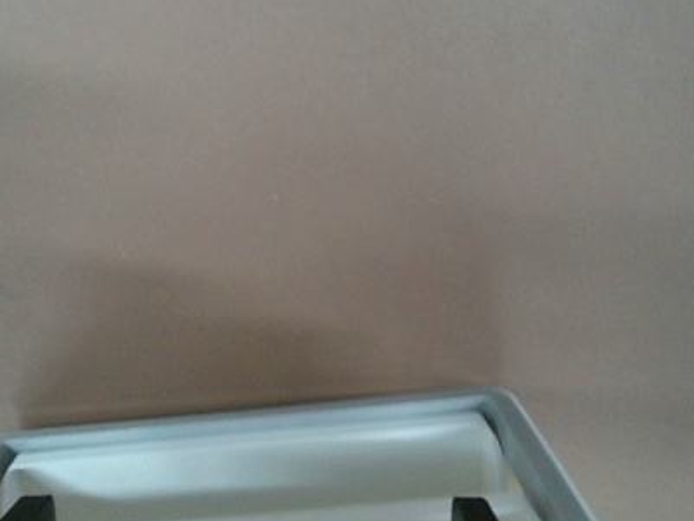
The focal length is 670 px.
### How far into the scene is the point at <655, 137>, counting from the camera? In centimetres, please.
32.7 cm.

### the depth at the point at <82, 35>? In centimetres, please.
29.3 cm.

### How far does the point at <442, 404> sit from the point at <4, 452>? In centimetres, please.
23.4 cm.

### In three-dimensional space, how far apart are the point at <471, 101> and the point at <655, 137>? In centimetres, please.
8.9 cm.

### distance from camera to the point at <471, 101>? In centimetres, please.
31.5 cm.

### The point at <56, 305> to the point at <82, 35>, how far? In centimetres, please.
13.4 cm.

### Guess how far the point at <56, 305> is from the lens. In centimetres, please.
33.3 cm.

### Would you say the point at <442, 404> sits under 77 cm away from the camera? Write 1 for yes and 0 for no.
1

